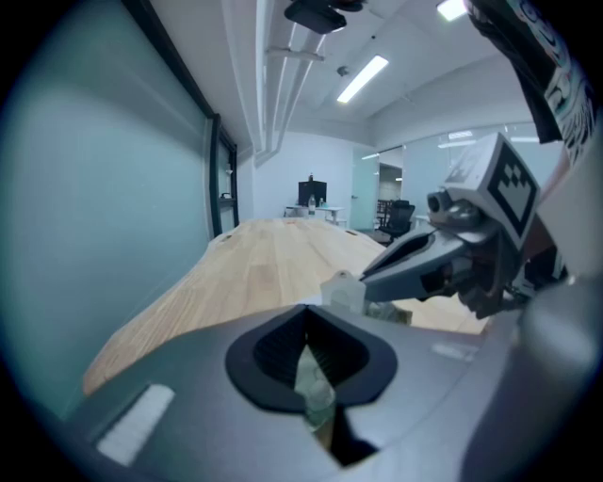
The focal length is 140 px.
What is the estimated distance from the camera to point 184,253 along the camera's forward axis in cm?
80.9

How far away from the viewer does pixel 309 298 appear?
9.01 inches

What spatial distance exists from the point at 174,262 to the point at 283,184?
2804mm

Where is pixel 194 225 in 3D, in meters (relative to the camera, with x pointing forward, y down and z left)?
(0.974, -0.092, 0.873)

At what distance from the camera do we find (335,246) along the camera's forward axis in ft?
1.893

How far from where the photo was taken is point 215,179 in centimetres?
113.6

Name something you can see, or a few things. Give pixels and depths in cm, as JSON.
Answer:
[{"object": "white wipe", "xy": [344, 288], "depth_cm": 11.6}, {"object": "table", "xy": [274, 264], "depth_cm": 41.1}]

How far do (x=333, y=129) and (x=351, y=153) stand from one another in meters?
0.804

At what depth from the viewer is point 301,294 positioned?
27.8cm

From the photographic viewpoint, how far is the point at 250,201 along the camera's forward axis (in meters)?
2.102

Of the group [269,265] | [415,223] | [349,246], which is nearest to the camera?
[269,265]

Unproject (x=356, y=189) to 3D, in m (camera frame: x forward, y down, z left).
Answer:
(3.631, -1.291, -1.439)

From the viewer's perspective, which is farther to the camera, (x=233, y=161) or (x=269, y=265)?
(x=233, y=161)

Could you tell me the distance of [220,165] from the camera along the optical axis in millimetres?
1511

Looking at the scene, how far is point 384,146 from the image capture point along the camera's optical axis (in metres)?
3.102

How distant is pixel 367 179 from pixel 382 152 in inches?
35.24

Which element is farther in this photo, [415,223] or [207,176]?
[415,223]

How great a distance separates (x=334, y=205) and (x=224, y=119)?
9.818ft
